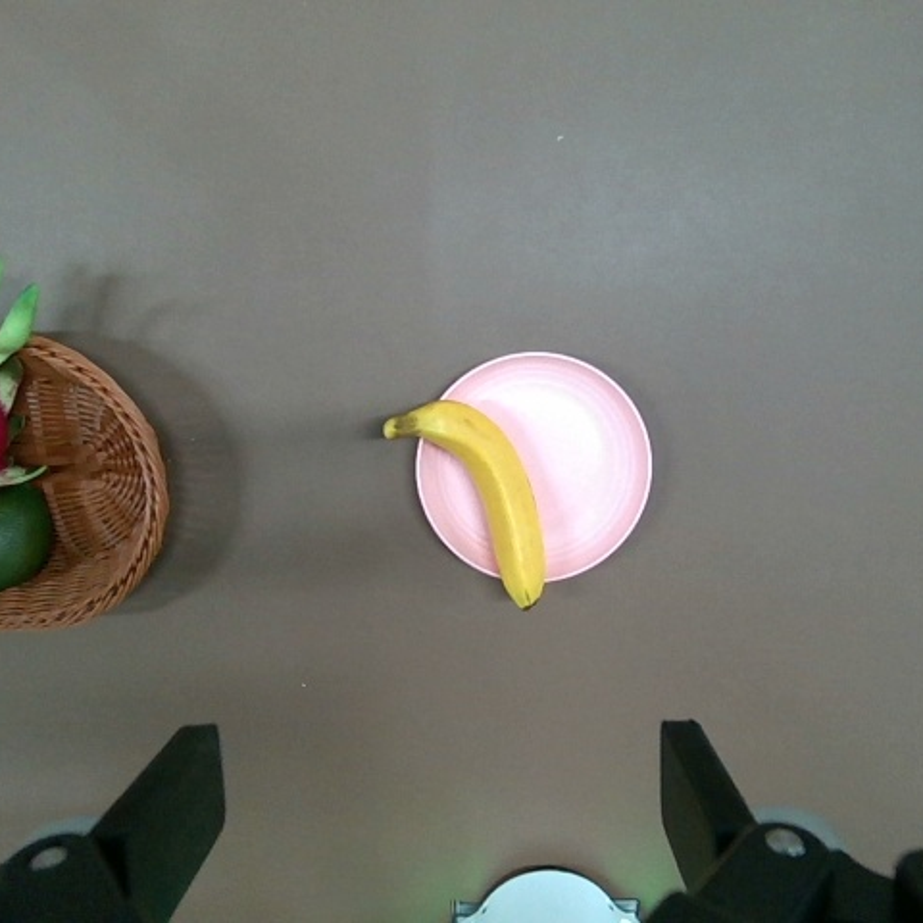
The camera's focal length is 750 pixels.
Question: In the direction the gripper is pointing, how far off is the banana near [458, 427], in cm? Digits only.
Answer: 44

